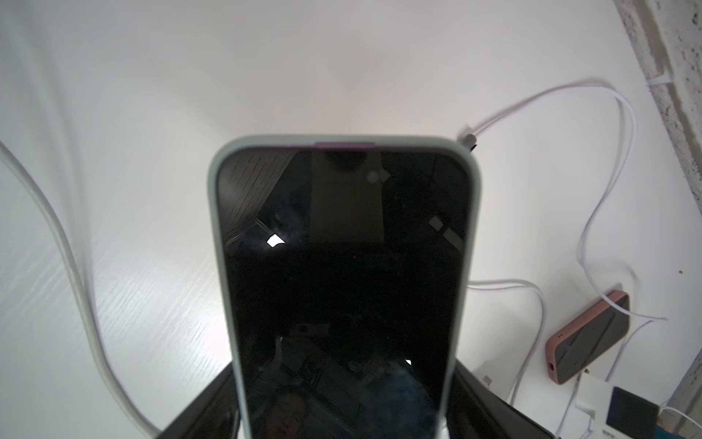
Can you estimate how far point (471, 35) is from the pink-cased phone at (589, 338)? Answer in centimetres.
approximately 39.8 centimetres
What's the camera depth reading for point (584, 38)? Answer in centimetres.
approximately 25.4 centimetres
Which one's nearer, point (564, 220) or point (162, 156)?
point (162, 156)
